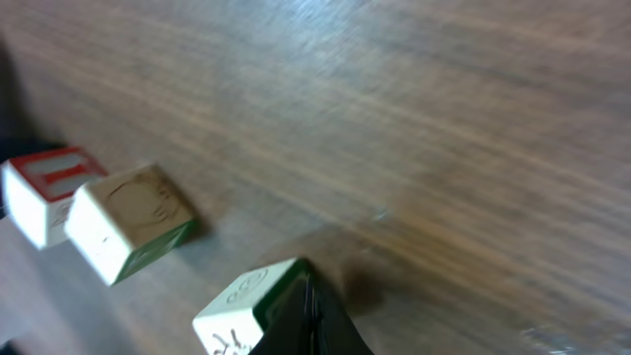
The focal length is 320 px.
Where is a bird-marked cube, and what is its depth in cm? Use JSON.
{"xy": [130, 222], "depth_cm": 11.5}
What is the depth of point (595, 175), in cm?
6.9
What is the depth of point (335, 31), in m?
0.085
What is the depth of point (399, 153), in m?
0.087
